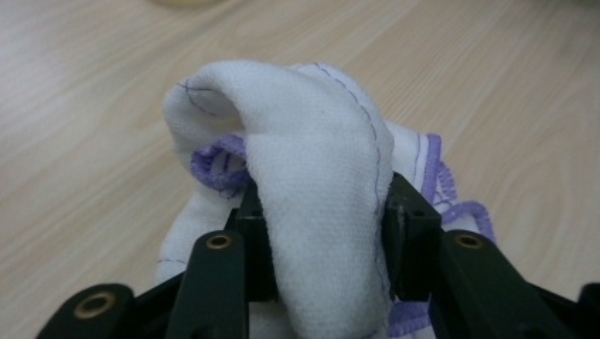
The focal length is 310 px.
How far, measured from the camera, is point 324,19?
219 millimetres

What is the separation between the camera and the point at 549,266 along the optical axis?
13.9 cm

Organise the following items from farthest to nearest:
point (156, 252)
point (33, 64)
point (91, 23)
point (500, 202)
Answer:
point (91, 23)
point (33, 64)
point (500, 202)
point (156, 252)

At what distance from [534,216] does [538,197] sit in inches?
0.52

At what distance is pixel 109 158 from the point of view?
0.15m

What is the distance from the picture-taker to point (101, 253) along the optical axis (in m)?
0.13

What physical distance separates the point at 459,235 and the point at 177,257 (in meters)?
0.08

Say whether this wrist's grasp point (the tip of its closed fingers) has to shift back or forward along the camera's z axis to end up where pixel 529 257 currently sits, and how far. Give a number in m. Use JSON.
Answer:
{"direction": "forward", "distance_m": 0.027}

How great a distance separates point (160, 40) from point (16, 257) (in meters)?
0.14

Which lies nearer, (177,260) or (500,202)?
(177,260)

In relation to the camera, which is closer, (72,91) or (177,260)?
(177,260)

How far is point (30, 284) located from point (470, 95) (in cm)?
24.2

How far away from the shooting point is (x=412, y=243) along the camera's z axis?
7.3 cm

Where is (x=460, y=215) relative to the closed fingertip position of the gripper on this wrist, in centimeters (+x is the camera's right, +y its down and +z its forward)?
(5.8, 1.2, 1.5)

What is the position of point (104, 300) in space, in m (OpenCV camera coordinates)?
(-0.036, 0.024, 0.056)

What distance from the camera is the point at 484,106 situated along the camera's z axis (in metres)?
0.19

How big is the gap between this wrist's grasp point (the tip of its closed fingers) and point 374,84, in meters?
0.10

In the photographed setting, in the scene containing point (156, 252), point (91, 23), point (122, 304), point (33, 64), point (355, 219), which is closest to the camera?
point (122, 304)

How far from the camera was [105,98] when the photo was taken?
0.557ft

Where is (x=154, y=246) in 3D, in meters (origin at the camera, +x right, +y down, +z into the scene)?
(-0.062, 0.033, 0.131)

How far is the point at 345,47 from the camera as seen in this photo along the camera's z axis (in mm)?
205

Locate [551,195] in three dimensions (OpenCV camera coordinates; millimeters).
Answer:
(131, 13, 158)

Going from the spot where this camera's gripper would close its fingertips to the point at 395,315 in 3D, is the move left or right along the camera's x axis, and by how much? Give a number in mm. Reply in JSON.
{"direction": "right", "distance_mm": 20}

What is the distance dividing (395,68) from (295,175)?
15.6 cm

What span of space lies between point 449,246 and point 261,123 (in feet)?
0.17

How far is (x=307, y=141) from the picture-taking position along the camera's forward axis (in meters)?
0.08
